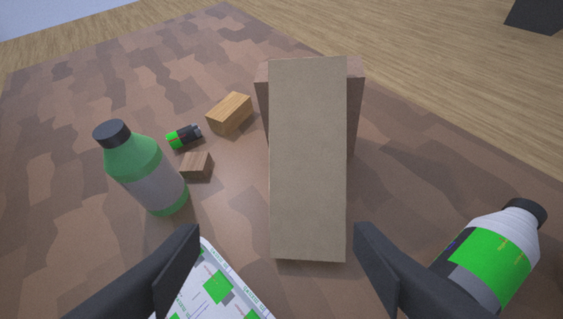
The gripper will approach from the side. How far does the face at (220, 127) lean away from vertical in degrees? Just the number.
0
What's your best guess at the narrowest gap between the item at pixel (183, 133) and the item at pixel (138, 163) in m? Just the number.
0.055
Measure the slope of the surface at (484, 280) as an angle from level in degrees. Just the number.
9
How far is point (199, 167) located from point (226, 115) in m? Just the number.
0.094
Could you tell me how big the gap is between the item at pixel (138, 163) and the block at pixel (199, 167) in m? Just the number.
0.004
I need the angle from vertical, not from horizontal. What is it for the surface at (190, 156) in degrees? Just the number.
90
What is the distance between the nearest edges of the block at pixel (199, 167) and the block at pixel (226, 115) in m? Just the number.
0.048
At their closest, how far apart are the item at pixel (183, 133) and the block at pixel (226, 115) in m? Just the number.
0.015
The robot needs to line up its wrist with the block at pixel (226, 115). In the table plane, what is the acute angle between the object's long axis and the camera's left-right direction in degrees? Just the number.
58
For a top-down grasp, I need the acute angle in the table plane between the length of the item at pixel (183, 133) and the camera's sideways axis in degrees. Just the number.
30
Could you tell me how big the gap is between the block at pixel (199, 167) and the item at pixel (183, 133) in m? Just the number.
0.030
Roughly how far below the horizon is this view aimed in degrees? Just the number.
49
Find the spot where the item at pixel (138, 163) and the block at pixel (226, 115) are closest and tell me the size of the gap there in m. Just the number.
0.100
